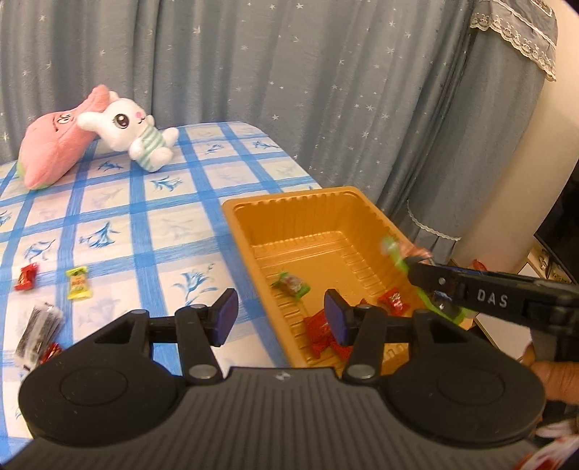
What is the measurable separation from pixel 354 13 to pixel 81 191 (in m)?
0.949

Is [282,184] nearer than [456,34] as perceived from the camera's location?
Yes

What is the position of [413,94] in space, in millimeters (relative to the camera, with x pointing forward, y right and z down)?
(895, 524, -536)

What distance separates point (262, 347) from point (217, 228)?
0.185 metres

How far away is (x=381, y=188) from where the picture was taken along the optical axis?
117.2 centimetres

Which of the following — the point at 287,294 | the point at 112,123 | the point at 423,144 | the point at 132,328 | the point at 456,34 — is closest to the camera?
the point at 132,328

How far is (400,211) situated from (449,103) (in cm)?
65.5

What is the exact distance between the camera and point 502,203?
3.472 ft

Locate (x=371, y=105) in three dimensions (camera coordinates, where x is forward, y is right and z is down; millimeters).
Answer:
(948, 351, -485)

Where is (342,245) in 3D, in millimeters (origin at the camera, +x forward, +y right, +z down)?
(401, 90, 25)

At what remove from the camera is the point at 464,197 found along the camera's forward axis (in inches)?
40.13

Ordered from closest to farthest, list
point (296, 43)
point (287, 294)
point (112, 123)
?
1. point (287, 294)
2. point (112, 123)
3. point (296, 43)

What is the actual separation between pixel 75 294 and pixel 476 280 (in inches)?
15.19

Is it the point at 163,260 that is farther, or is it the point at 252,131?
the point at 252,131

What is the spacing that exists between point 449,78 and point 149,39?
1198mm

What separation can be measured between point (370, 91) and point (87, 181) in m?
0.968

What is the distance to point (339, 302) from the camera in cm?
11.5

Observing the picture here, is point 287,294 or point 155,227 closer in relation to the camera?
point 287,294

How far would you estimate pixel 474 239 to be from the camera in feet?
4.124

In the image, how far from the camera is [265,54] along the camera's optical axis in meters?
0.664

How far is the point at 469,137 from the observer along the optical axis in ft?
2.843

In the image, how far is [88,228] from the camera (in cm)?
32.6

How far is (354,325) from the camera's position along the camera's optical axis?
9.5 cm
